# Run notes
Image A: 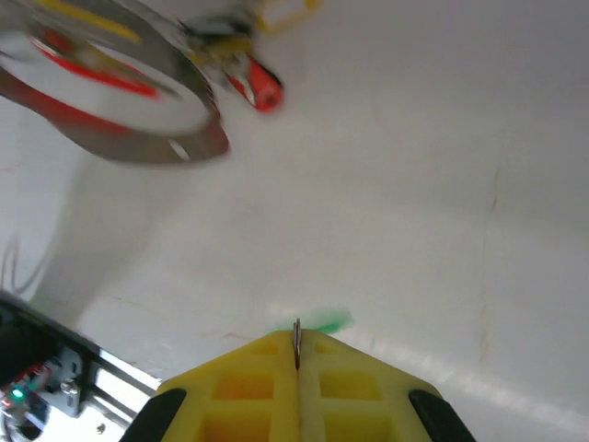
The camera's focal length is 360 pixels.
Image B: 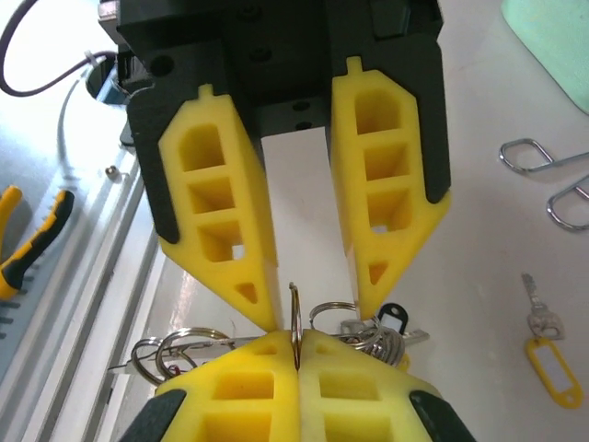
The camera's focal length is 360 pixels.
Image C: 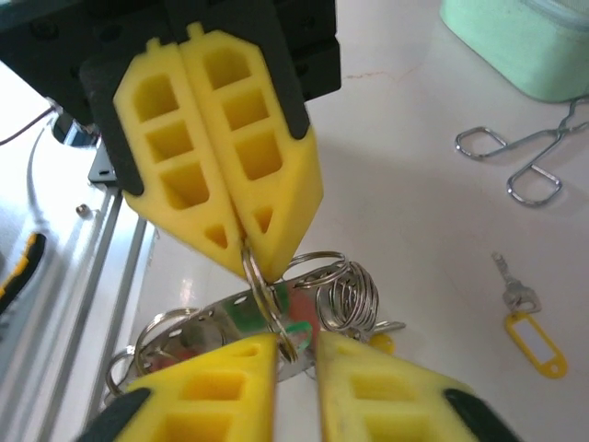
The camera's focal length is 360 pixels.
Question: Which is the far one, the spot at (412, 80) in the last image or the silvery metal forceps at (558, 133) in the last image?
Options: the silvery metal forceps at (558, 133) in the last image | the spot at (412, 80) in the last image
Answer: the spot at (412, 80) in the last image

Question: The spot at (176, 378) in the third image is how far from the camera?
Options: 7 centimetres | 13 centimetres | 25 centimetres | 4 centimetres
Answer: 7 centimetres

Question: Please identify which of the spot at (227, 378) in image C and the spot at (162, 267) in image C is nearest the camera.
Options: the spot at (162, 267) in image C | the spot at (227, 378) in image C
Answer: the spot at (227, 378) in image C

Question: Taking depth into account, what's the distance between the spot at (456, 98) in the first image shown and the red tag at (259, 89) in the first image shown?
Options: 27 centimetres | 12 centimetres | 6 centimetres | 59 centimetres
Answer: 12 centimetres

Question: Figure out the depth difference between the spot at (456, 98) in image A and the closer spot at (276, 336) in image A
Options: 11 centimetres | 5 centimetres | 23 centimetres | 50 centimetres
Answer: 11 centimetres

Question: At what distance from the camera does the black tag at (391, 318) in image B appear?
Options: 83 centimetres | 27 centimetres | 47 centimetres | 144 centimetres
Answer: 27 centimetres

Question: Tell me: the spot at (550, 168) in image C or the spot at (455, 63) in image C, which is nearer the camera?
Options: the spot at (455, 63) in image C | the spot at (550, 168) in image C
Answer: the spot at (550, 168) in image C

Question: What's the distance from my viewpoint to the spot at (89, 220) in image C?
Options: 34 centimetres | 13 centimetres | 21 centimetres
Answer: 34 centimetres

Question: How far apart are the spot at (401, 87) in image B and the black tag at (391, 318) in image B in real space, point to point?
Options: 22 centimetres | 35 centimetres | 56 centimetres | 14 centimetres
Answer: 22 centimetres

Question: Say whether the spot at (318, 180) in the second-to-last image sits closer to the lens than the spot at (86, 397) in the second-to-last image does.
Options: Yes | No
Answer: No

